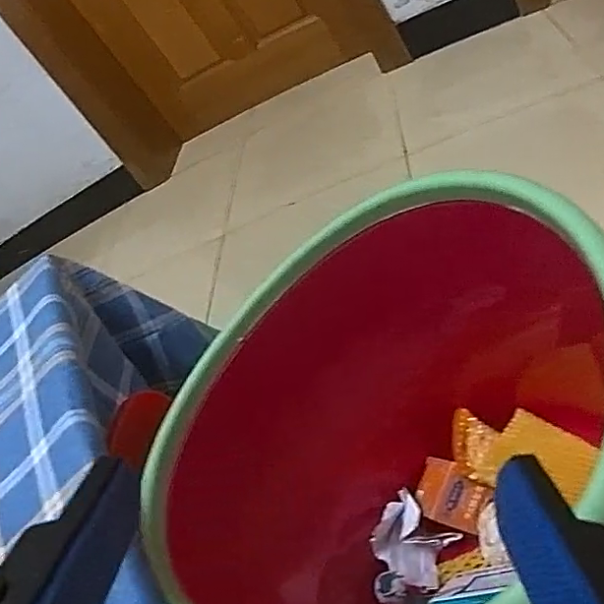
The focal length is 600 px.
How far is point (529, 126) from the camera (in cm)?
117.9
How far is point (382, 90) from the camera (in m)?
1.603
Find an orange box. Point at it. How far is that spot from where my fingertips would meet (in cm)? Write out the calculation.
Where the fingertips would meet: at (318, 473), depth ≈ 12.9 cm
Orange box: at (446, 492), depth ≈ 40.1 cm
Ahead = object depth − fingertip depth = 40.1 − 12.9 = 27.2 cm
Right of the fingertips ≈ 9.1 cm
Down from the fingertips ≈ 9.2 cm
Distance = √(ahead² + right² + down²) = √(27.2² + 9.1² + 9.2²) = 30.1 cm
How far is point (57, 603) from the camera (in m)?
0.076
